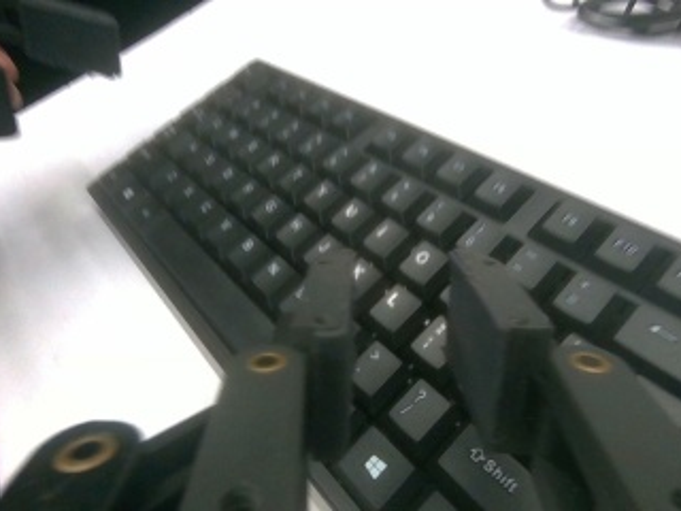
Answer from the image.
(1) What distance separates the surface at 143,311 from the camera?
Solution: 213mm
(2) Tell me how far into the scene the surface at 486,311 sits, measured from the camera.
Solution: 76mm
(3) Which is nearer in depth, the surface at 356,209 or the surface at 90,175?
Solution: The surface at 356,209
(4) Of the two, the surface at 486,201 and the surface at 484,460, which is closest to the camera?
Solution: The surface at 484,460
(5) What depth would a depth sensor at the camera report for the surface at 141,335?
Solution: 205mm
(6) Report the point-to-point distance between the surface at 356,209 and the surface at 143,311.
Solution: 109mm
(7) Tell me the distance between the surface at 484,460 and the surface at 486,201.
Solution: 88mm
